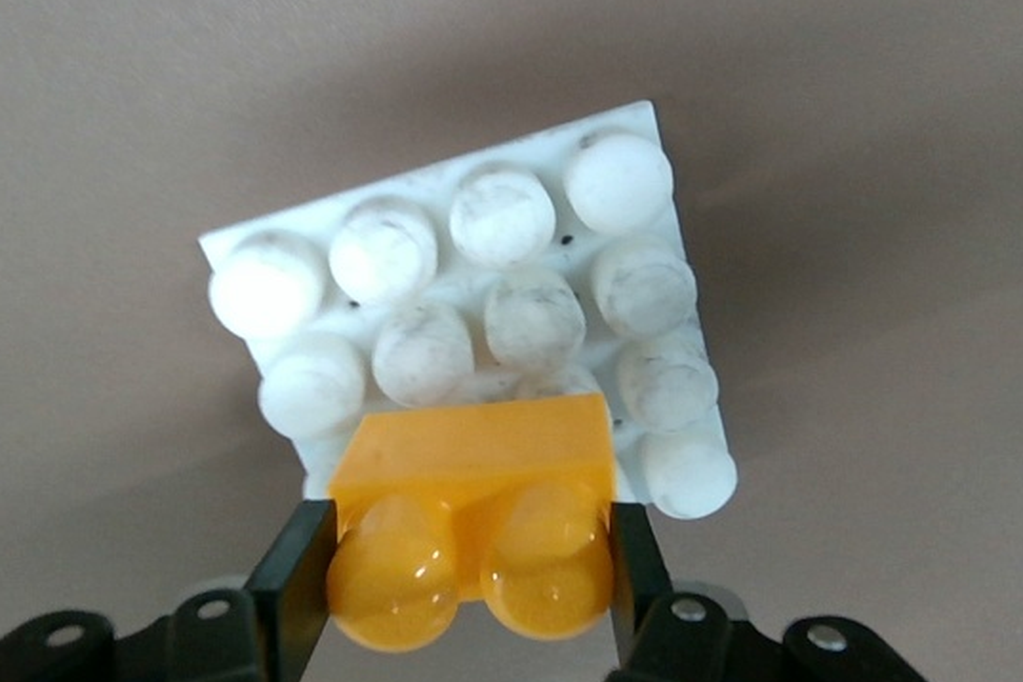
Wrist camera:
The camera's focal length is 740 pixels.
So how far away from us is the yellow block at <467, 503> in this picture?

0.151 m

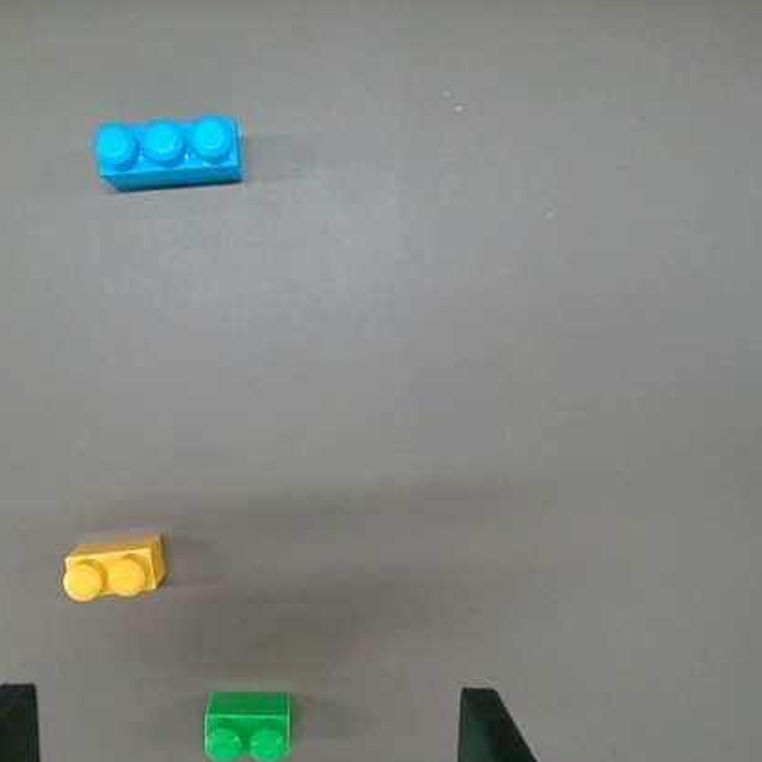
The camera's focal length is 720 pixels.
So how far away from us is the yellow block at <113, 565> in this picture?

0.499 m

